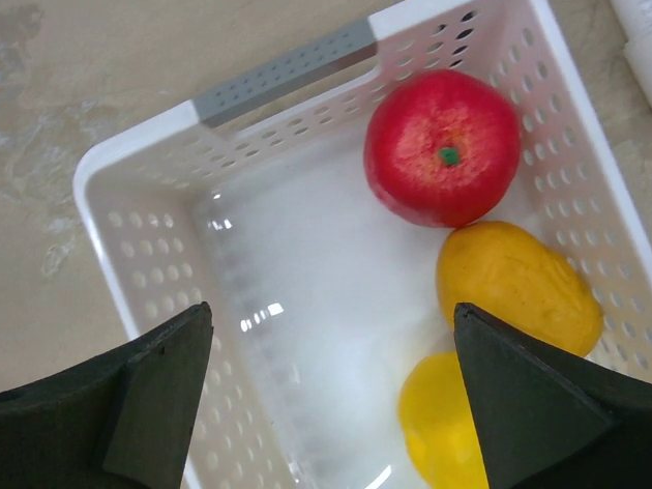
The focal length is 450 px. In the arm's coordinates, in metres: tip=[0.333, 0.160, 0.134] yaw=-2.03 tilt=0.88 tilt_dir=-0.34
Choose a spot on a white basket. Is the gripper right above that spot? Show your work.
White basket: at (237, 220)
Going straight down, the gripper lands at: (363, 302)
Error right in the picture ≈ -0.074 m
Error up in the picture ≈ 0.049 m
Picture right, in the arm's axes = (cos(yaw), sin(yaw)) = (cos(-2.03), sin(-2.03)) = (-0.443, -0.896)
Picture up, in the arm's axes = (-sin(yaw), cos(yaw)) = (0.896, -0.443)
Move = error right × picture right + error up × picture up = -0.074 × (-0.443, -0.896) + 0.049 × (0.896, -0.443) = (0.077, 0.045) m
Target = tip + move = (0.333, 0.160) + (0.077, 0.045) = (0.410, 0.205) m
Length of the move = √(0.077² + 0.045²) = 0.089 m
Lined up (within 0.02 m)? 0.089 ≥ 0.02, so no
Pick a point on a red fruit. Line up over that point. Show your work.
Red fruit: at (441, 149)
Going straight down, the gripper lands at: (363, 302)
Error right in the picture ≈ 0.040 m
Error up in the picture ≈ 0.069 m
Picture right, in the arm's axes = (cos(yaw), sin(yaw)) = (cos(-2.03), sin(-2.03)) = (-0.443, -0.896)
Picture up, in the arm's axes = (-sin(yaw), cos(yaw)) = (0.896, -0.443)
Move = error right × picture right + error up × picture up = 0.040 × (-0.443, -0.896) + 0.069 × (0.896, -0.443) = (0.044, -0.066) m
Target = tip + move = (0.333, 0.160) + (0.044, -0.066) = (0.377, 0.094) m
Length of the move = √(0.044² + (-0.066)²) = 0.079 m
Lined up to begin with (within 0.02 m)? 0.079 ≥ 0.02, so no
